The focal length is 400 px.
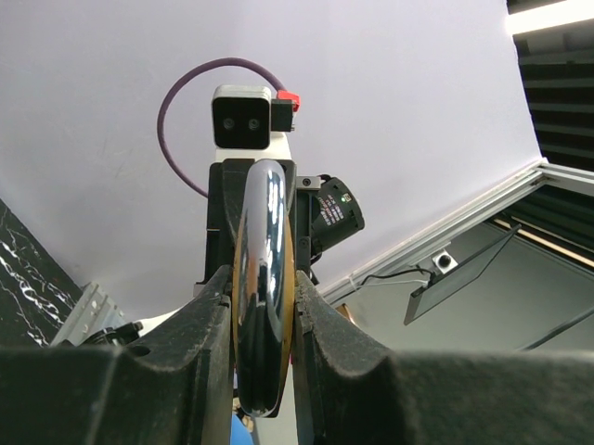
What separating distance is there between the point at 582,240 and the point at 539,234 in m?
0.463

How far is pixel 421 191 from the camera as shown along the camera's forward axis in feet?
2.813

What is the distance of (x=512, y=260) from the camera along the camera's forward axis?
3718 mm

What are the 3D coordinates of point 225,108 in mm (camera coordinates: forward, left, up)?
(282, 51, 80)

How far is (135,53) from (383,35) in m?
0.433

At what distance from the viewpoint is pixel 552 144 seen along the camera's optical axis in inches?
112.02

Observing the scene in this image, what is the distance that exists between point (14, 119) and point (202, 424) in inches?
30.88

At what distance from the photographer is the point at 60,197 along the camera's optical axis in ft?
2.315

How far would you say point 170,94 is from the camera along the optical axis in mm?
677

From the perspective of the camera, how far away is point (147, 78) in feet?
2.208

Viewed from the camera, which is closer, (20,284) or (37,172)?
(20,284)

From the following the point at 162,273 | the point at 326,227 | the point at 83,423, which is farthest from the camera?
the point at 162,273

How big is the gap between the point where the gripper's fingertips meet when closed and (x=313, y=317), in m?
0.058

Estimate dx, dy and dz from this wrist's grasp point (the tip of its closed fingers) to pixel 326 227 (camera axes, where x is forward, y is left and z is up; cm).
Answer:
(20.3, -3.8, 1.5)

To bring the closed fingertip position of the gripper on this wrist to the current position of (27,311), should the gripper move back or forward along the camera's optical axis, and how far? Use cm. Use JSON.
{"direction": "forward", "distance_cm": 41.8}

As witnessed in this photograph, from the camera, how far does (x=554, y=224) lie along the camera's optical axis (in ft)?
11.214

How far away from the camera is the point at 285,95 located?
306mm

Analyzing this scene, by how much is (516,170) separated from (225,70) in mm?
644

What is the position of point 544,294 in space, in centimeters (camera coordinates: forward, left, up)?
(327.6, -194.7, -56.9)

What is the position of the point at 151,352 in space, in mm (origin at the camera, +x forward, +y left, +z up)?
(68, 25, -23)

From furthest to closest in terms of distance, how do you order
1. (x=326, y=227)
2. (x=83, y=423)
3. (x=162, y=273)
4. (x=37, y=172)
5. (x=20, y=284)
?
1. (x=162, y=273)
2. (x=37, y=172)
3. (x=20, y=284)
4. (x=326, y=227)
5. (x=83, y=423)

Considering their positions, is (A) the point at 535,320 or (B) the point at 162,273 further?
(A) the point at 535,320

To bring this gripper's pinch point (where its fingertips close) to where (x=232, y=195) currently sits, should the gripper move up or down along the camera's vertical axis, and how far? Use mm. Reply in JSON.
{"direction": "up", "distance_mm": 37}

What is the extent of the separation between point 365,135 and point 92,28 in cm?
51.4

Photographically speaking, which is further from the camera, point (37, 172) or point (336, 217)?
point (37, 172)

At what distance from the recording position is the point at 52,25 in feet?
2.037

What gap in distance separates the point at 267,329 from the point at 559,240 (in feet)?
13.249
